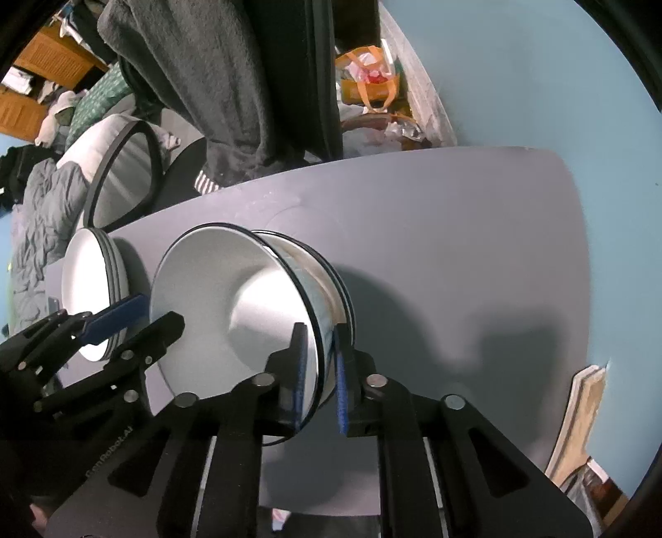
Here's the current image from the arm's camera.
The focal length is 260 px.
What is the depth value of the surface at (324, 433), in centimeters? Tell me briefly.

In this image, the depth of the surface at (324, 433) is roughly 18.8 cm.

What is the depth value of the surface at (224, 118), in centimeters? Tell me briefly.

In this image, the depth of the surface at (224, 118) is roughly 30.3 cm.

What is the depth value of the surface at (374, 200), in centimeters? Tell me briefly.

In this image, the depth of the surface at (374, 200) is roughly 18.3 cm.

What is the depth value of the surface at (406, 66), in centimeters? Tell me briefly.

In this image, the depth of the surface at (406, 66) is roughly 49.0 cm.

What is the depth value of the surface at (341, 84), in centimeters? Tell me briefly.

In this image, the depth of the surface at (341, 84) is roughly 57.2 cm.

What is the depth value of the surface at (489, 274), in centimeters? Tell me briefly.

In this image, the depth of the surface at (489, 274) is roughly 16.3 cm.

